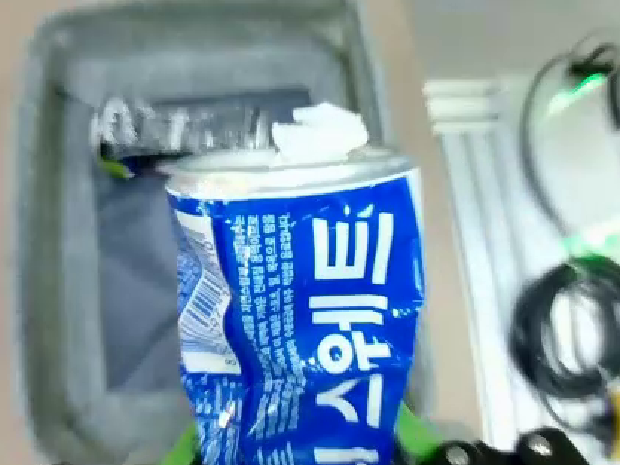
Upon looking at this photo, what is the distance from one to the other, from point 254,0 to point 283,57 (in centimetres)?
5.7

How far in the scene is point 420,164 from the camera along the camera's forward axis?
39.7 cm

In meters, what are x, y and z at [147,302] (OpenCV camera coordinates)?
(-0.106, 0.046, 0.343)

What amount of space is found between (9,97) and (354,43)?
0.269 m

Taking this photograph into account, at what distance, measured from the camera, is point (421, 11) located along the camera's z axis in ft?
4.741

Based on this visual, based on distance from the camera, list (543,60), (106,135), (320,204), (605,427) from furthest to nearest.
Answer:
(543,60) > (605,427) > (106,135) > (320,204)

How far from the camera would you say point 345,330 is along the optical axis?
0.342 feet

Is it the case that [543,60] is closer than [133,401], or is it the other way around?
[133,401]

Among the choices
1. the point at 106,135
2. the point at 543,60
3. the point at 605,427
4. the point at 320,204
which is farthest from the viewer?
the point at 543,60

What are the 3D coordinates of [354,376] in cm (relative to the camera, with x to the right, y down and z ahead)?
(0.9, 2.9, 10.6)

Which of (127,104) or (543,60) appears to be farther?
(543,60)

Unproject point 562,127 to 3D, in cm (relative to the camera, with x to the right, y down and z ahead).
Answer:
(25.3, -10.7, 49.5)

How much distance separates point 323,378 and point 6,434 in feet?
1.026

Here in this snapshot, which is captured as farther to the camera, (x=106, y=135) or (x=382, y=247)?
(x=106, y=135)

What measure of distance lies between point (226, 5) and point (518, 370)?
42.4 centimetres

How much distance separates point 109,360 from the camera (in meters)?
0.329

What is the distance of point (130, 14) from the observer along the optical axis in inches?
12.99

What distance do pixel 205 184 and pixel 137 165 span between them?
26.9 centimetres

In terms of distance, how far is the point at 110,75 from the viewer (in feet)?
1.207

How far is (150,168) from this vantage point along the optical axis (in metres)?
0.358

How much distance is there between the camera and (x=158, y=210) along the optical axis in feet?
1.180

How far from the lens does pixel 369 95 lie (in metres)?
0.330

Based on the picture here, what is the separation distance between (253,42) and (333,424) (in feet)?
1.074
